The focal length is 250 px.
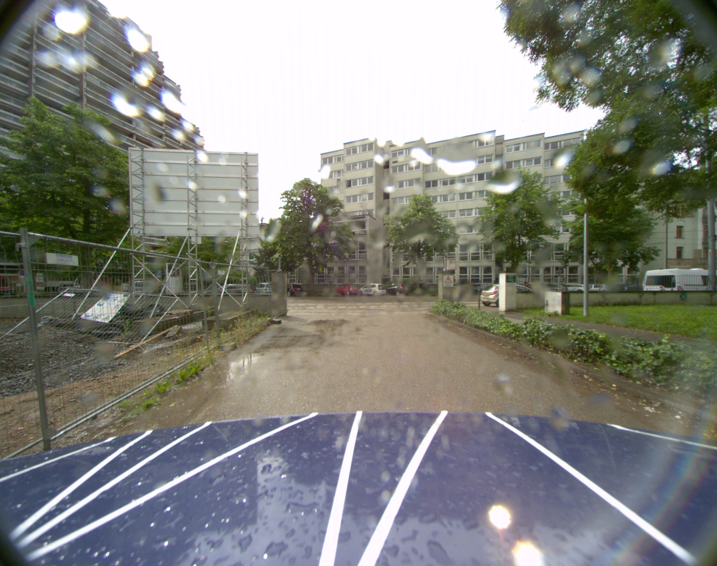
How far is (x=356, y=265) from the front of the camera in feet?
127

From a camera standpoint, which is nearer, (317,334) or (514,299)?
(317,334)

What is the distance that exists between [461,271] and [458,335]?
3771cm

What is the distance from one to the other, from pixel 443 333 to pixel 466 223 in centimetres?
3876

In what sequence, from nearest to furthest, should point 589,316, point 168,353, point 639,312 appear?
point 168,353, point 589,316, point 639,312

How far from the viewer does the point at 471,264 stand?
4118 centimetres

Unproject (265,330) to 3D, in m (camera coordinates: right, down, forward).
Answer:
(-3.14, 1.50, 8.37)

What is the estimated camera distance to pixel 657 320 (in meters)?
8.26

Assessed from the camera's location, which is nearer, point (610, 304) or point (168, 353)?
point (168, 353)

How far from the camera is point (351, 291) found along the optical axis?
2983 centimetres

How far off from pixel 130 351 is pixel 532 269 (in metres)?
49.3

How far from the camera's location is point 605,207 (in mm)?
6036

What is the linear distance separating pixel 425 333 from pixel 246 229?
8087 millimetres

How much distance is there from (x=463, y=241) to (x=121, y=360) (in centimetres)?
4332

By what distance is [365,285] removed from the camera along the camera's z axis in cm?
3753

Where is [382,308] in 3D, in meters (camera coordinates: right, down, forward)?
(1.49, 1.50, 16.71)

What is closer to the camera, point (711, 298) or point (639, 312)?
point (639, 312)

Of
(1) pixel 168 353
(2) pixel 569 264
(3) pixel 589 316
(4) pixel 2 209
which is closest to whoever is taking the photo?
(1) pixel 168 353

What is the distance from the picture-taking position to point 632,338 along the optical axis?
6192mm

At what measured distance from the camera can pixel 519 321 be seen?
934 centimetres

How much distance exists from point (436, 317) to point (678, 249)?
60316 mm

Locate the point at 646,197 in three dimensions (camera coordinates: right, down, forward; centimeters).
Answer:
(477, -147, 419)

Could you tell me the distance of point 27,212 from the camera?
1217 cm
